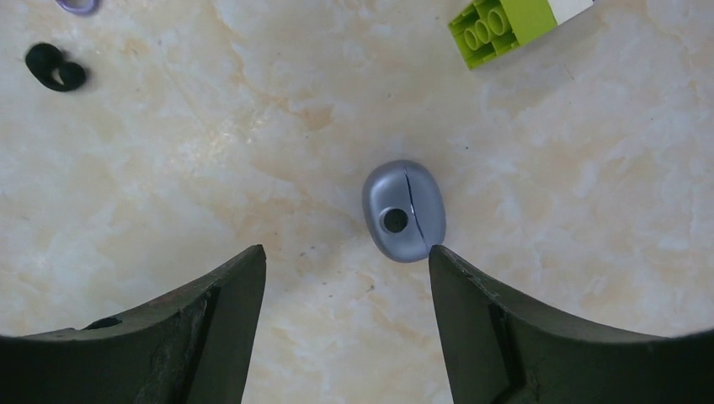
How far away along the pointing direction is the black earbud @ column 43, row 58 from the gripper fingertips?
about 11 cm

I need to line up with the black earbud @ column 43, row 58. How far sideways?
left by 17 cm

